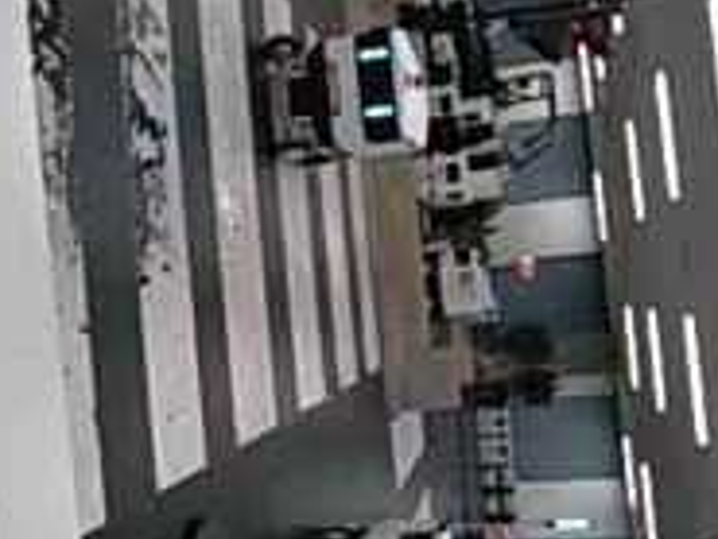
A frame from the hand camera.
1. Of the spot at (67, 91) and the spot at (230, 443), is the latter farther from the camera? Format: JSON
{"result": true}
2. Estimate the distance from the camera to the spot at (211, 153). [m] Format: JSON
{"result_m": 3.24}
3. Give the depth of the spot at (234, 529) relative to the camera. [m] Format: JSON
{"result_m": 3.07}
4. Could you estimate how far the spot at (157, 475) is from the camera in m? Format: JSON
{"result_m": 2.49}
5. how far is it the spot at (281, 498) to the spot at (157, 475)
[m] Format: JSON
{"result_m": 1.28}
